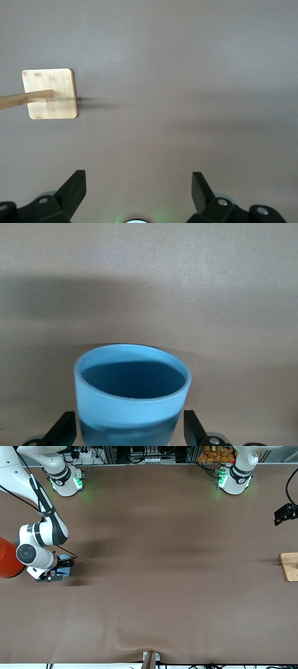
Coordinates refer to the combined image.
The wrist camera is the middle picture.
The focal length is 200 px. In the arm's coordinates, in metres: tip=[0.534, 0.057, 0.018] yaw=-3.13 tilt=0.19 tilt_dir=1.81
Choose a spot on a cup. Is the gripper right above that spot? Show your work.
Cup: at (131, 410)
Going straight down, the gripper lands at: (130, 415)
Error right in the picture ≈ 0.002 m
Error up in the picture ≈ 0.036 m
Picture right, in the arm's axes = (cos(yaw), sin(yaw)) = (cos(-3.13), sin(-3.13)) = (-1.000, -0.012)
Picture up, in the arm's axes = (-sin(yaw), cos(yaw)) = (0.012, -1.000)
Move = error right × picture right + error up × picture up = 0.002 × (-1.000, -0.012) + 0.036 × (0.012, -1.000) = (-0.002, -0.036) m
Goal = tip + move = (0.534, 0.057) + (-0.002, -0.036) = (0.532, 0.021) m
Distance to move = √((-0.002)² + (-0.036)²) = 0.036 m
Lined up (within 0.02 m)? 0.036 ≥ 0.02, so no
